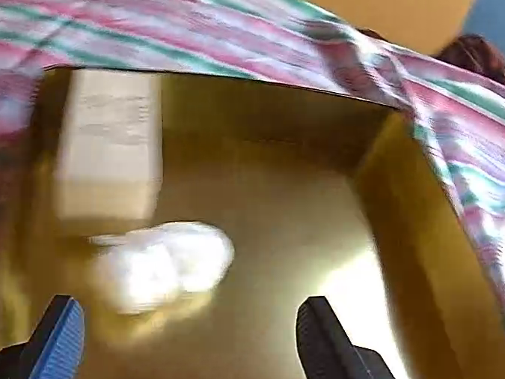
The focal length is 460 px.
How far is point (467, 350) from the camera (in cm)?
24.2
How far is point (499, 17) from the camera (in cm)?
84.5
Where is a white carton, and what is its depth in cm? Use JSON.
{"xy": [110, 146], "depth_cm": 24.2}
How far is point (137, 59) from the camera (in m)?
0.389
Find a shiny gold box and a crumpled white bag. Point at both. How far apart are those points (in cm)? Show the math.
Shiny gold box: at (417, 183), depth ~ 30.8 cm
Crumpled white bag: at (162, 266), depth ~ 22.2 cm
Offset across the image ~ 18.4 cm
Depth offset = 30.8 - 22.2 = 8.6 cm
Total distance = sqrt(offset across the image**2 + depth offset**2) = sqrt(18.4**2 + 8.6**2) = 20.3 cm
